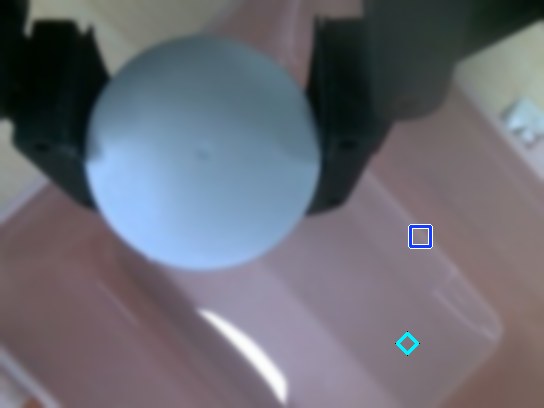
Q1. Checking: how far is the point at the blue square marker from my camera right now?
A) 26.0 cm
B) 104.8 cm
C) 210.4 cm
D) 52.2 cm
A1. A)

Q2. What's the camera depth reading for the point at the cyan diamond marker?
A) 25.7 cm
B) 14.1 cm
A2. A)

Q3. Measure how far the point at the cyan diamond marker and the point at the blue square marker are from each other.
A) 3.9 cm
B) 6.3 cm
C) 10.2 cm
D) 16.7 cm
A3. B)

